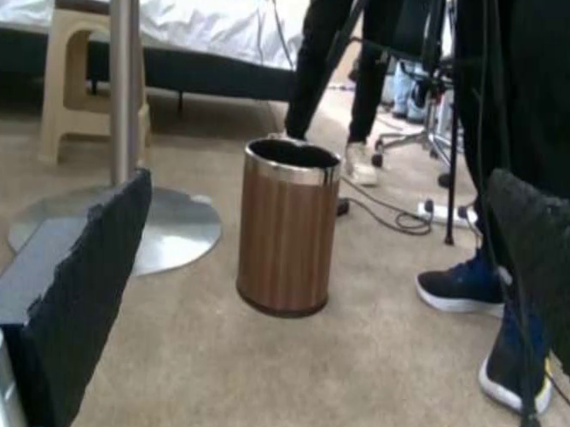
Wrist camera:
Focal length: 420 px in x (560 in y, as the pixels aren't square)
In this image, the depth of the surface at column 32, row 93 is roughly 260.0 cm.
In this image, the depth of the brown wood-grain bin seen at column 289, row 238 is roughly 92.6 cm.
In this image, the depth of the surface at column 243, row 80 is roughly 234.2 cm.
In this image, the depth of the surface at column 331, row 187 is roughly 94.4 cm.
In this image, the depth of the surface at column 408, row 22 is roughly 202.0 cm.
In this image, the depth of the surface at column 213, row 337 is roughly 88.0 cm.
